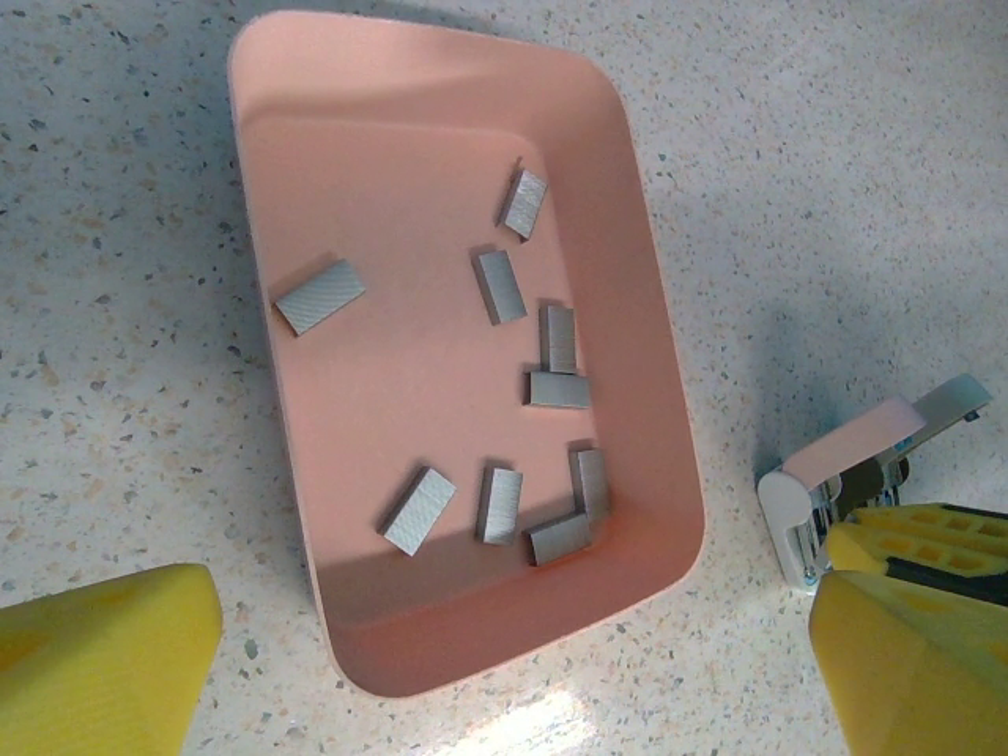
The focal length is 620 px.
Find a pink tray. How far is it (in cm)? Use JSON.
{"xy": [386, 129], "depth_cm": 21.2}
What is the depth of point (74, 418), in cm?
16.0
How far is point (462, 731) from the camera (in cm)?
20.2
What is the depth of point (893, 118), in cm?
39.7
